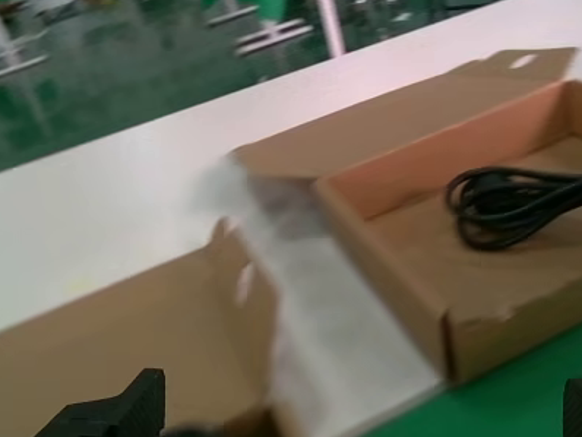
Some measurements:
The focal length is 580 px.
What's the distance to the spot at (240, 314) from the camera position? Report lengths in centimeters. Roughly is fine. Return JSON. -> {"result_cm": 34}
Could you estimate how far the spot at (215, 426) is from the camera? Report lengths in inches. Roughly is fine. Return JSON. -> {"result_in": 10}
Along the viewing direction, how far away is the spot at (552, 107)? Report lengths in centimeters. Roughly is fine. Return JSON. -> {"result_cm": 45}
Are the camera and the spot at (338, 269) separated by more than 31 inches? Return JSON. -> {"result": false}
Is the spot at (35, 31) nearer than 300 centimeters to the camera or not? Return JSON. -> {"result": false}
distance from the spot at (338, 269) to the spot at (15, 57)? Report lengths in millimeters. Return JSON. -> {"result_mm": 5068}
